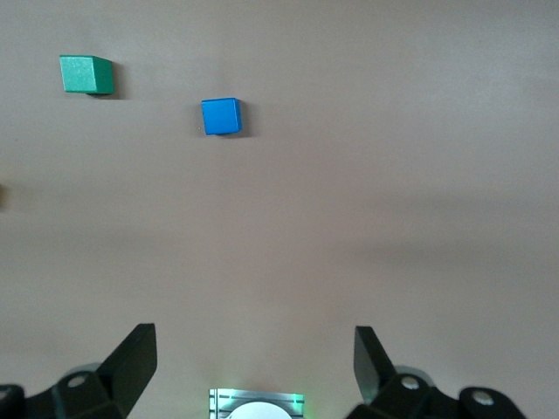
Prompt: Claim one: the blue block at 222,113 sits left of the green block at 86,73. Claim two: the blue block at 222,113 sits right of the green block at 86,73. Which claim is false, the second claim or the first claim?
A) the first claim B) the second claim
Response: A

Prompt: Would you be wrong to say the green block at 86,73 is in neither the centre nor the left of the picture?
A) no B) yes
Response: B

